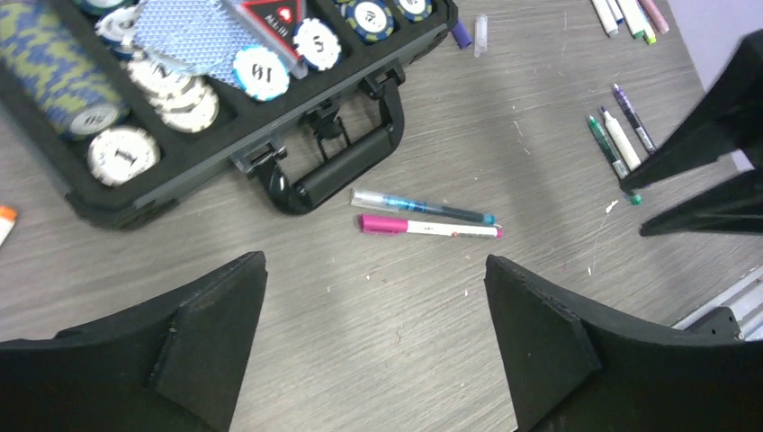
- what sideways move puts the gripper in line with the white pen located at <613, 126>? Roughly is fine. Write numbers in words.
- Two hundred eighty-one millimetres right.
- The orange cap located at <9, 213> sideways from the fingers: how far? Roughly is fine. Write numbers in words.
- Two hundred twenty-seven millimetres left.
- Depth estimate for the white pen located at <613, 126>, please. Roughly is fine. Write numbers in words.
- Four hundred sixty-three millimetres.
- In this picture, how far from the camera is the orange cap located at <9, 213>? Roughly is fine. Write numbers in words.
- Two hundred thirty-seven millimetres.
